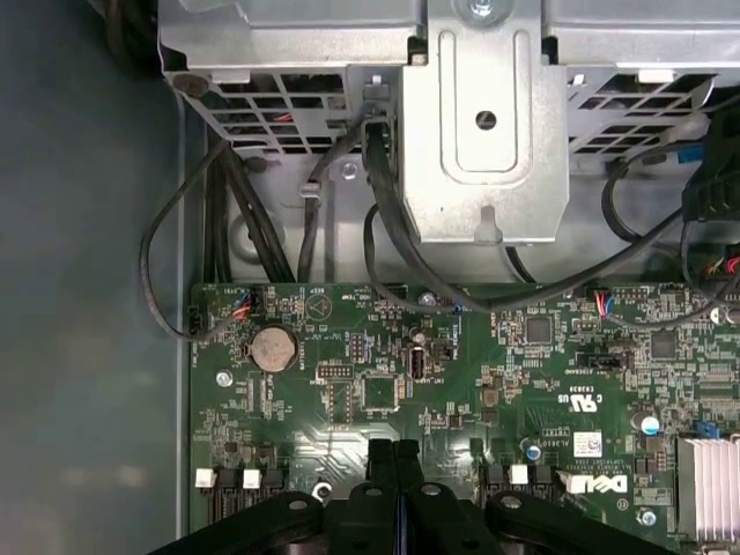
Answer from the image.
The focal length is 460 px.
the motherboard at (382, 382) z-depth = 21.2 centimeters.
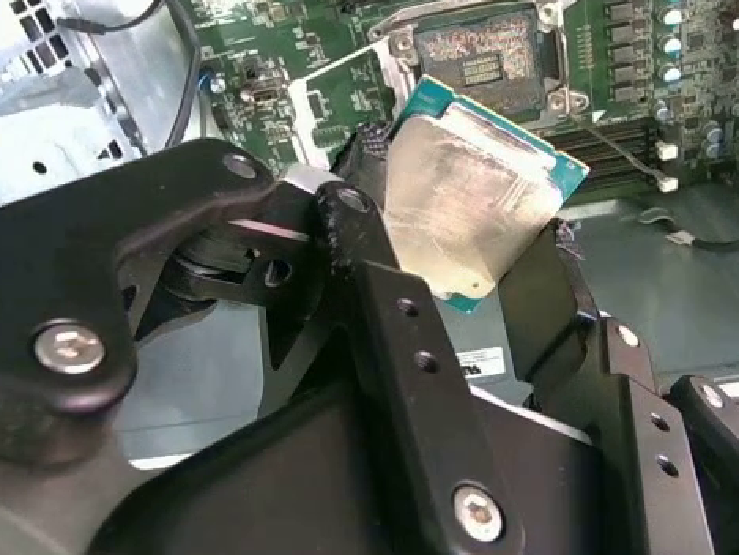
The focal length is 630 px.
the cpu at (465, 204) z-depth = 14.4 centimeters.
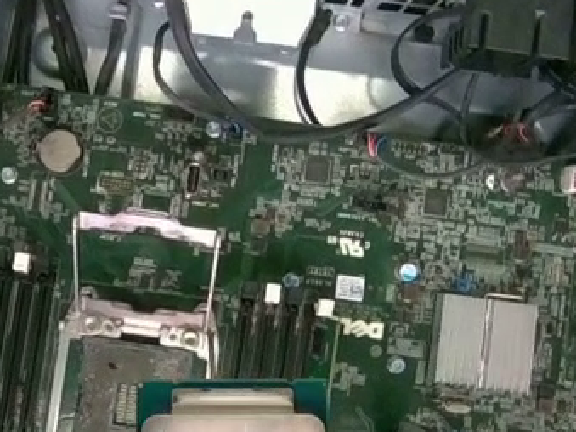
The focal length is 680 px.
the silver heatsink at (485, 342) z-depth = 32.1 centimeters.
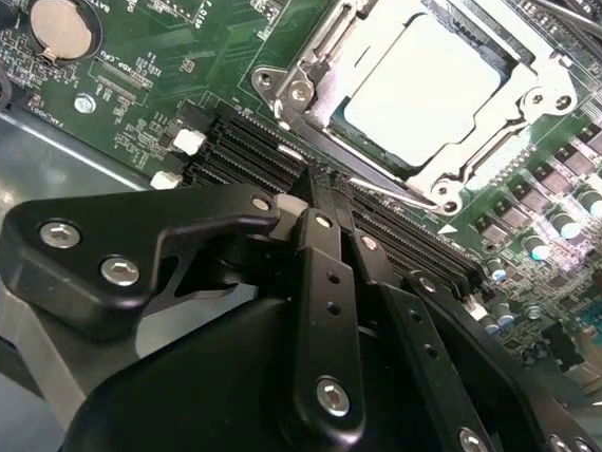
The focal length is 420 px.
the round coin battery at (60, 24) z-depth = 13.4 centimeters.
